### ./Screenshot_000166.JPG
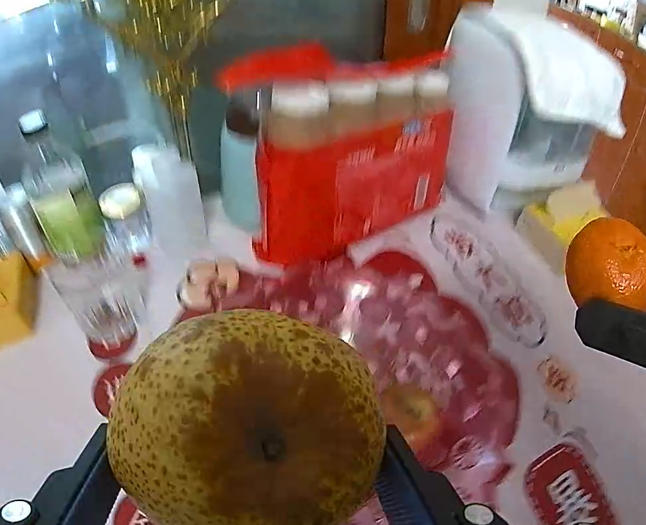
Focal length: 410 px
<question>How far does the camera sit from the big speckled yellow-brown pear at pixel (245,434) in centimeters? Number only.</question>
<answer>6.9</answer>
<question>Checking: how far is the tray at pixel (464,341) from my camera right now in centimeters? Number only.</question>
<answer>33.7</answer>
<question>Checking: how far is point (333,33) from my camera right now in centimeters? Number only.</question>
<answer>50.6</answer>
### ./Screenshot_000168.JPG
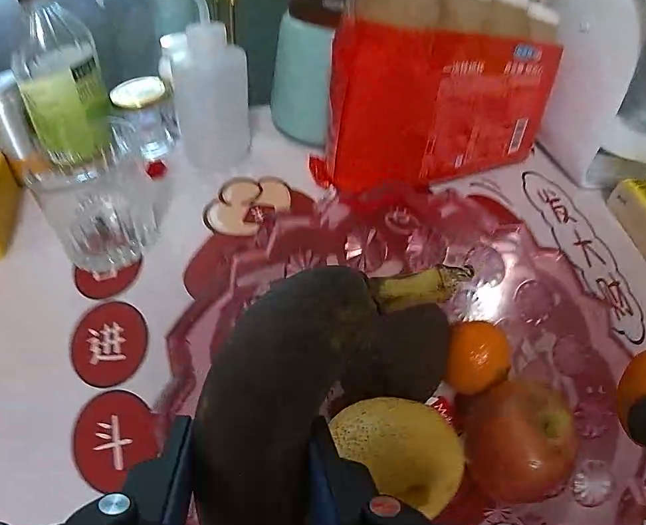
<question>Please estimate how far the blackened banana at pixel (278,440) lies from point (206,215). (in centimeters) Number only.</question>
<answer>24.4</answer>
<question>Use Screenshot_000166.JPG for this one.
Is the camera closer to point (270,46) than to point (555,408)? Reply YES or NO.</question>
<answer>NO</answer>
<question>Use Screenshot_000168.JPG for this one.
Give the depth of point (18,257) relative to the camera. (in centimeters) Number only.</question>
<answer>26.5</answer>
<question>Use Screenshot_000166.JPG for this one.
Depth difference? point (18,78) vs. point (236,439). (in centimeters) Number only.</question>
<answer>28.4</answer>
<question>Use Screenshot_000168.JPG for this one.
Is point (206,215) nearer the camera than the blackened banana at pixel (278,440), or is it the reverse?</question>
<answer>blackened banana at pixel (278,440)</answer>
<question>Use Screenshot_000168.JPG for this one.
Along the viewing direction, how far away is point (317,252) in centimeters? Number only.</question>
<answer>23.6</answer>
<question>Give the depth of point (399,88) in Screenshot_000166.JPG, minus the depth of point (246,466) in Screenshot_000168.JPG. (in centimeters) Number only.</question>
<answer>33.0</answer>
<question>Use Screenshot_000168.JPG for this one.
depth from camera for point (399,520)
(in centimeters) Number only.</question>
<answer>7.3</answer>
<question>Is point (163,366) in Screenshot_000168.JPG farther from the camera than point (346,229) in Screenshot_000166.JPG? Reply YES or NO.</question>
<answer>NO</answer>
